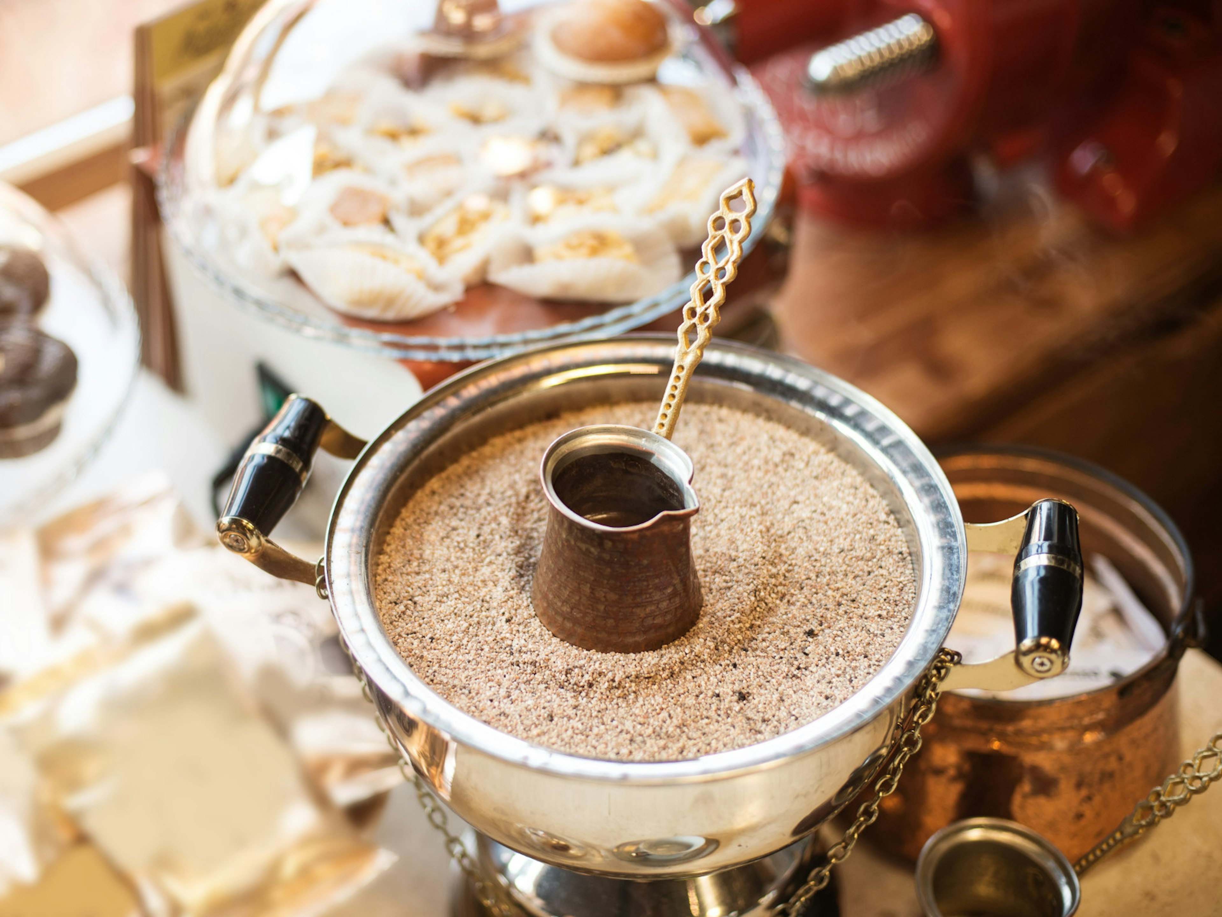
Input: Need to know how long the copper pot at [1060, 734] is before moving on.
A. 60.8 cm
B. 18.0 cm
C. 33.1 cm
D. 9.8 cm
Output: B
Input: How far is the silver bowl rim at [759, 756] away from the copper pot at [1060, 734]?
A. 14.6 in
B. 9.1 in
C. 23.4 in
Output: B
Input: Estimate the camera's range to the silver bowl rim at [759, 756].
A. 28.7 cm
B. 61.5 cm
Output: B
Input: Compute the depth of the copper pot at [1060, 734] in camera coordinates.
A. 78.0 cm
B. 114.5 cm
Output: A
